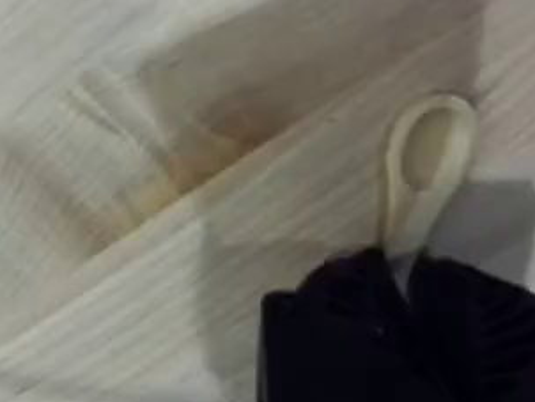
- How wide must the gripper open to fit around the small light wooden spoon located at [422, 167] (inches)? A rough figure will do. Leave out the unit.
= 1
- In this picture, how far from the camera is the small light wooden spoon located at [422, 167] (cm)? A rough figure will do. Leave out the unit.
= 19
